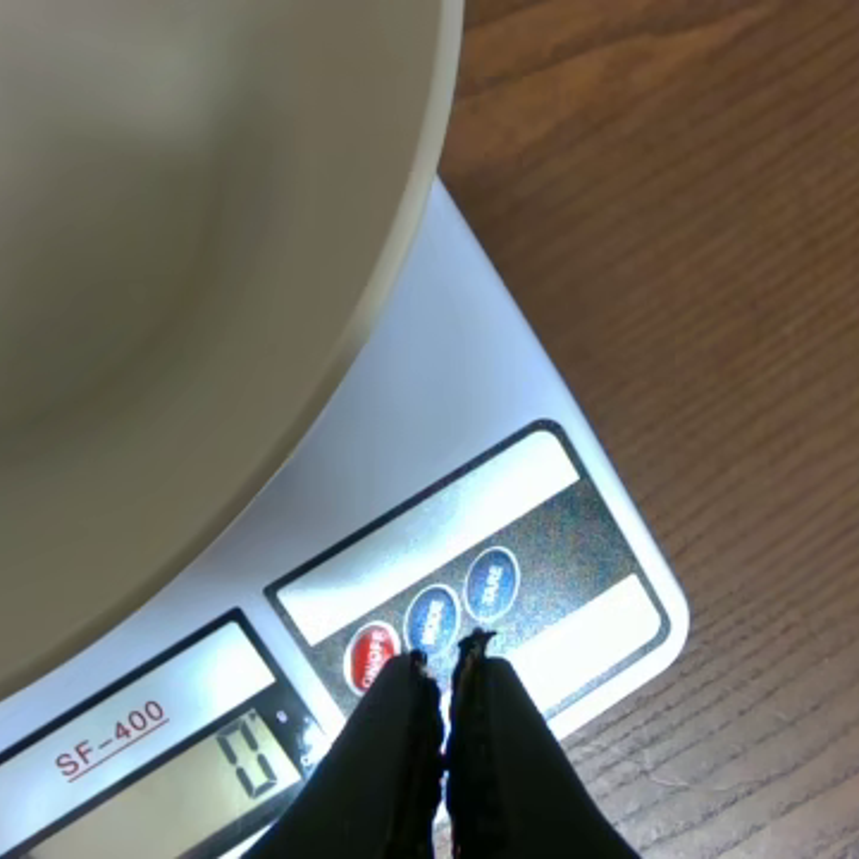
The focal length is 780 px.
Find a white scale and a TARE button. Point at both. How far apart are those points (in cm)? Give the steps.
White scale: at (442, 523), depth ≈ 15.7 cm
TARE button: at (433, 616), depth ≈ 15.8 cm
Offset across the image ≈ 1.9 cm
Depth offset = 15.8 − 15.7 = 0.1 cm
Total distance = √(offset across the image² + depth offset²) = √(1.9² + 0.1²) = 1.9 cm
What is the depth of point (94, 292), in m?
0.14
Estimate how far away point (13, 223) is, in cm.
13.8
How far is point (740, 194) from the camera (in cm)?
18.7
